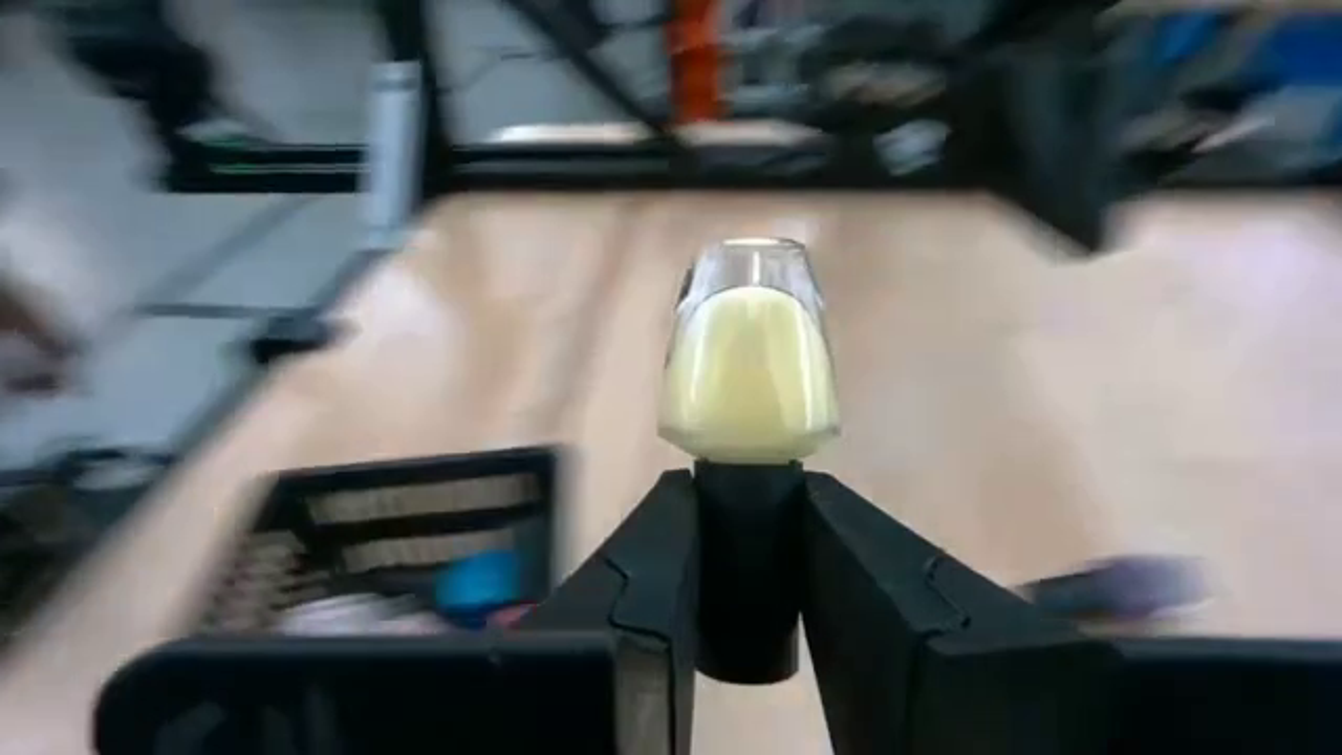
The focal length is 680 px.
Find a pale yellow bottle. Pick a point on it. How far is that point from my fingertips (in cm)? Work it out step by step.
Where the fingertips would meet: at (742, 496), depth ≈ 10.9 cm
Pale yellow bottle: at (747, 384), depth ≈ 9.4 cm
Forward = object depth − fingertip depth = 9.4 − 10.9 = -1.5 cm
Right of the fingertips ≈ -0.1 cm
Down from the fingertips ≈ -1.8 cm
Total distance = √(forward² + right² + down²) = √((-1.5)² + (-0.1)² + (-1.8)²) = 2.3 cm
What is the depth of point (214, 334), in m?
1.87
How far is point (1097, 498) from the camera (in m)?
0.29
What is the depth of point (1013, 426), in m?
0.33
